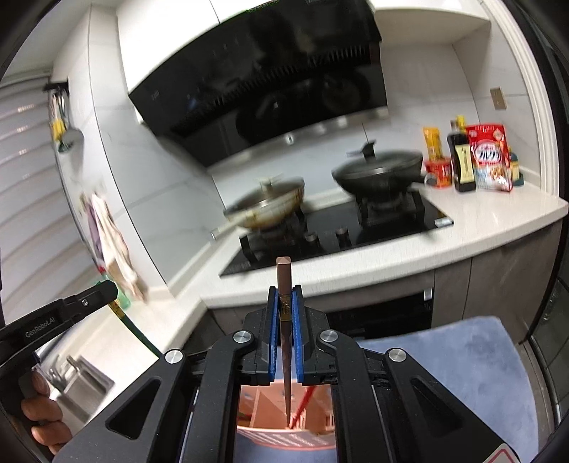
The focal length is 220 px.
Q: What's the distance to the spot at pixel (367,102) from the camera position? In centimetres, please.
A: 70.9 cm.
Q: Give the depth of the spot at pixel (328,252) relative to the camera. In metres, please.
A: 0.613 m.
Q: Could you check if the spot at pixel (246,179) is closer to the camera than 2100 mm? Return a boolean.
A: True
